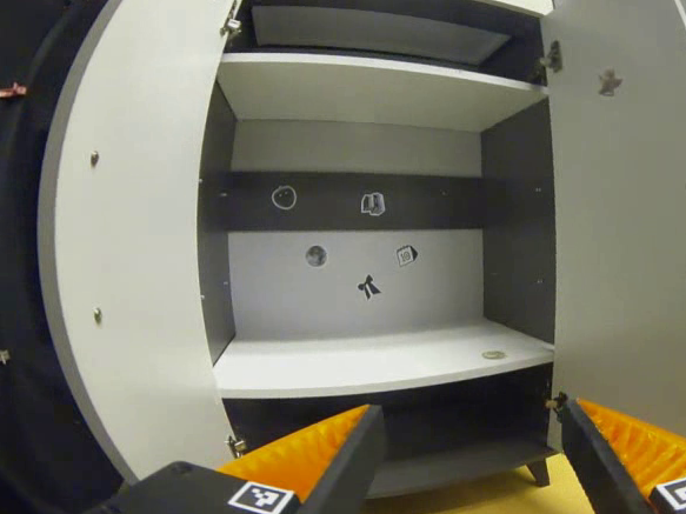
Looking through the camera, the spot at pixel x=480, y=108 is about 0.569 m away.
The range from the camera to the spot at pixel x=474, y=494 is 0.532 m.
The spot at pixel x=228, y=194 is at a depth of 0.654 m.
